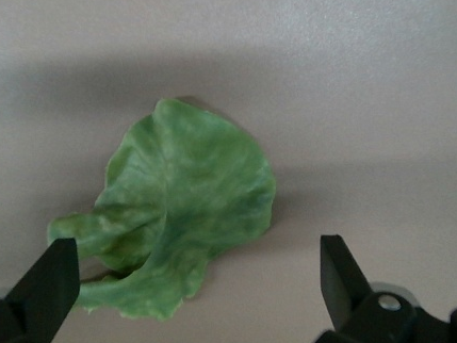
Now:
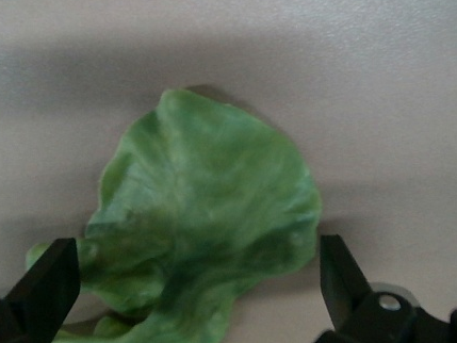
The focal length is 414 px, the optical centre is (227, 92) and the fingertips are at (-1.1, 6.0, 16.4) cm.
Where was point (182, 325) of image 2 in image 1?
[168, 272]
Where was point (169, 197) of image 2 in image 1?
[160, 178]
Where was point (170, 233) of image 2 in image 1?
[161, 204]
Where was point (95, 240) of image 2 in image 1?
[101, 213]
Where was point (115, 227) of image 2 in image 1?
[116, 203]
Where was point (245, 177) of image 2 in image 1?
[218, 164]
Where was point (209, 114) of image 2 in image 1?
[192, 118]
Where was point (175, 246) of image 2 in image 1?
[164, 216]
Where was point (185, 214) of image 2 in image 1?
[173, 189]
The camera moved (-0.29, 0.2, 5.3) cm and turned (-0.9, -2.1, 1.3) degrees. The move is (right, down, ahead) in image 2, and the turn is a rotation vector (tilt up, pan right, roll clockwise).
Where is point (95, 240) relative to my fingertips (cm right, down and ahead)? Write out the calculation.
Same point in image 1: (101, 213)
Lens distortion: small
Corrected for the turn = (101, 213) rotated by (0.9, 2.1, -1.3) degrees = (121, 207)
Parallax in y = 207 - 240 = -33 px
Pixels from centre = 207 - 92 = 115 px
Depth = (focal length · move down - pixels from centre · move ahead) / parallax = (414 · 0.2 - 115 · 5.3) / (-33) = (82.8 - 609.5) / (-33) = -526.7 / (-33) = 16.0 cm
Right of the camera = (x - centre x) · depth / focal length = (95 - 227) · 16.0 / 414 = -5.1 cm
Down from the camera = (y - centre y) · depth / focal length = (240 - 92) · 16.0 / 414 = 5.7 cm
Offset = (right, down, depth) - fingertips = (-5.1, 5.7, 16.0) - (-1.1, 6.0, 16.4) = (-4.0, -0.3, -0.4) cm
Between the fingers? maybe
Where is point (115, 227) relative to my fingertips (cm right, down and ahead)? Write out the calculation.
Same point in image 1: (116, 203)
Lens distortion: small
Corrected for the turn = (116, 203) rotated by (0.9, 2.1, -1.3) degrees = (135, 197)
Parallax in y = 197 - 227 = -30 px
Pixels from centre = 197 - 92 = 105 px
Depth = (focal length · move down - pixels from centre · move ahead) / parallax = (414 · 0.2 - 105 · 5.3) / (-30) = (82.8 - 556.5) / (-30) = -473.7 / (-30) = 15.8 cm
Right of the camera = (x - centre x) · depth / focal length = (115 - 227) · 15.8 / 414 = -4.3 cm
Down from the camera = (y - centre y) · depth / focal length = (227 - 92) · 15.8 / 414 = 5.2 cm
Offset = (right, down, depth) - fingertips = (-4.3, 5.2, 15.8) - (-1.1, 6.0, 16.4) = (-3.2, -0.8, -0.6) cm
Between the fingers? maybe
